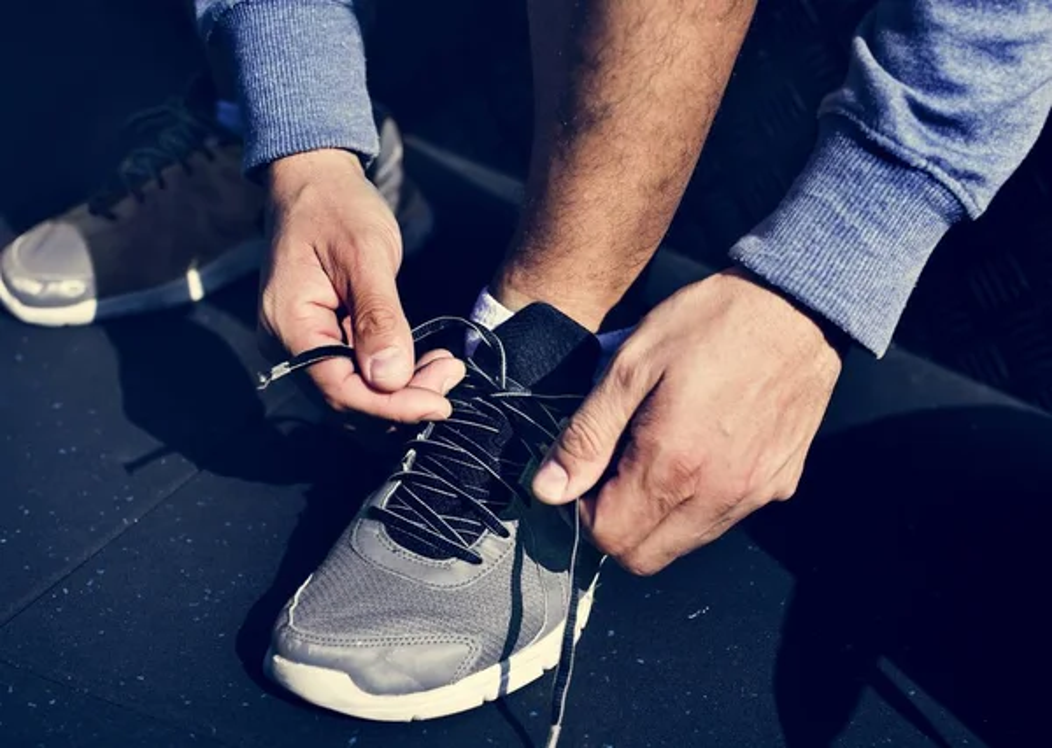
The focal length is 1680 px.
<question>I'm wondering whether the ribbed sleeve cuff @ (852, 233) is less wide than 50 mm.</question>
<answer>nope</answer>
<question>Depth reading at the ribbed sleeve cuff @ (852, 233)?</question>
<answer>698 mm</answer>
